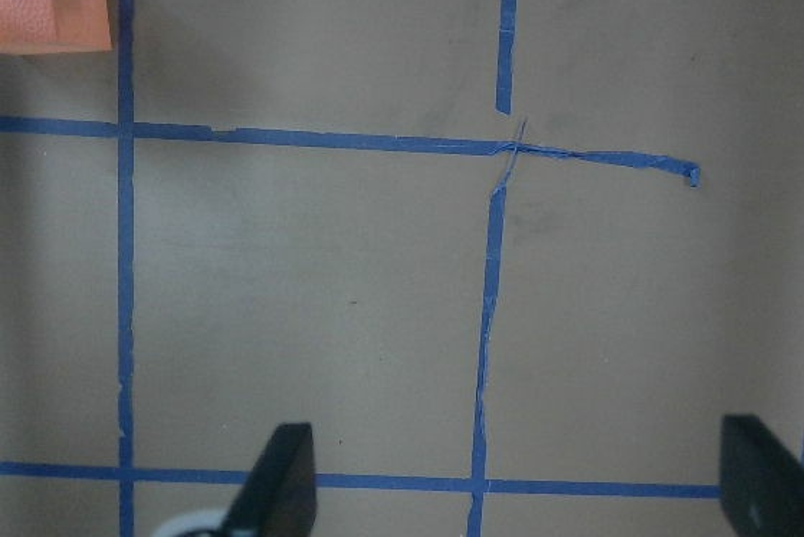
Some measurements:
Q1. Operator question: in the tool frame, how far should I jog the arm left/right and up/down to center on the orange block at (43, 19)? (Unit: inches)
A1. 9.5 to the left, 5.1 up

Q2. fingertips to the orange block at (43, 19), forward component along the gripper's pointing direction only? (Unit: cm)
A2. 21.3

